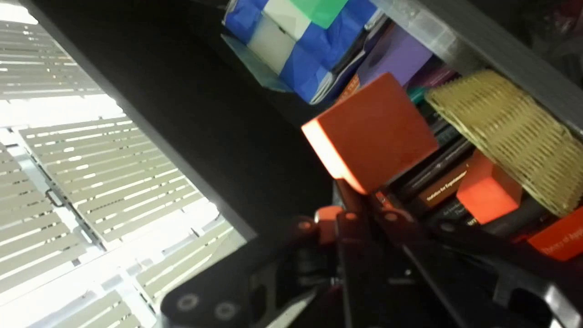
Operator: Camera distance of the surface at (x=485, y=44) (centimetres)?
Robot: 29.9
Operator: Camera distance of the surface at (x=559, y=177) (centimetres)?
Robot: 33.9
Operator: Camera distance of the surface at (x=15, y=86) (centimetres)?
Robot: 376.3
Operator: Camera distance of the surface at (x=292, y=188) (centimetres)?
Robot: 59.9
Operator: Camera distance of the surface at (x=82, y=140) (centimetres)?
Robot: 383.6
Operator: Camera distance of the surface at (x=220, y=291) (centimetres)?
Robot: 8.7
